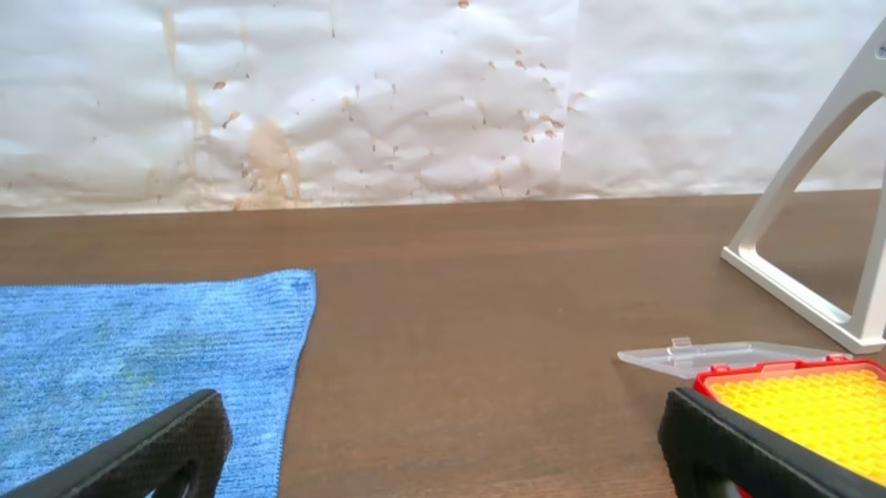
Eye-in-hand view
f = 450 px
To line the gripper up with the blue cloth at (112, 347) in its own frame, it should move 27 centimetres left and 15 centimetres down.
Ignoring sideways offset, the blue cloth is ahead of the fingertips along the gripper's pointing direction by 19 centimetres.
